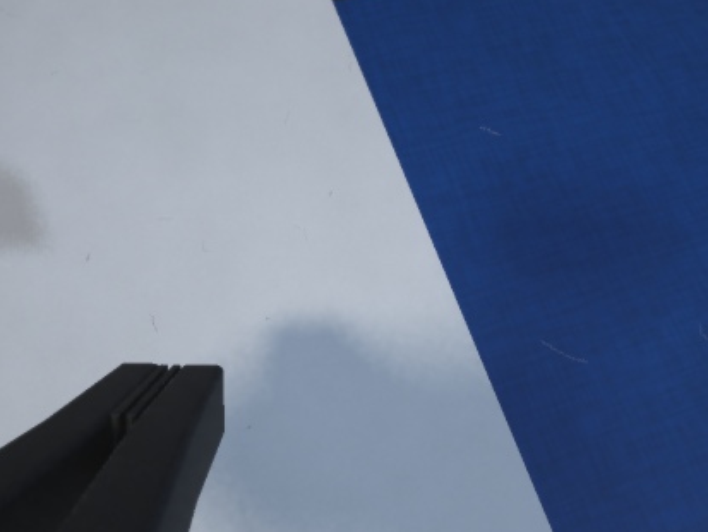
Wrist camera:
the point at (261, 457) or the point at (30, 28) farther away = The point at (30, 28).
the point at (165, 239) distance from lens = 0.207 m.
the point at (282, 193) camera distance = 0.216 m.
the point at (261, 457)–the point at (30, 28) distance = 0.173 m.
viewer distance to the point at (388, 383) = 0.197 m.
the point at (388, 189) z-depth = 0.219 m.
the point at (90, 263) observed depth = 0.202 m.
